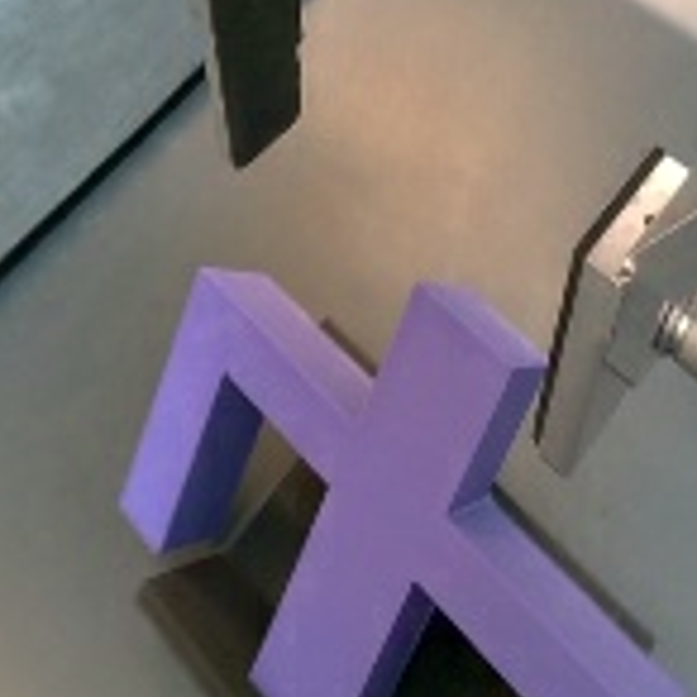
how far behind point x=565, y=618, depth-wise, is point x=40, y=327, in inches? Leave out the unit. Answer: 5.4
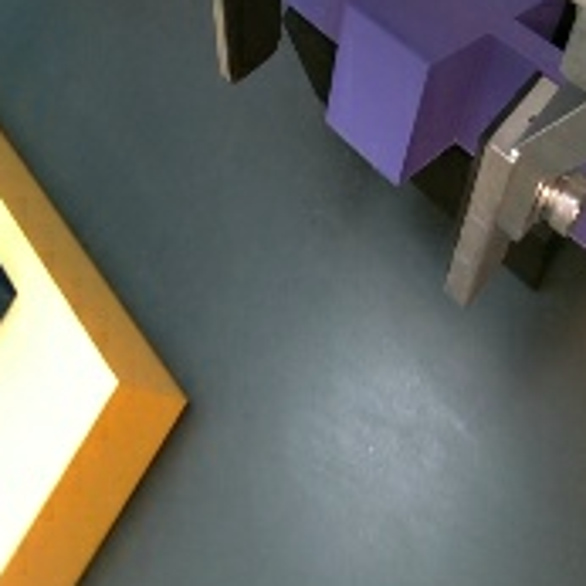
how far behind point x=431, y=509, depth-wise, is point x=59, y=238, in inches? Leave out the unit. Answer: 2.3
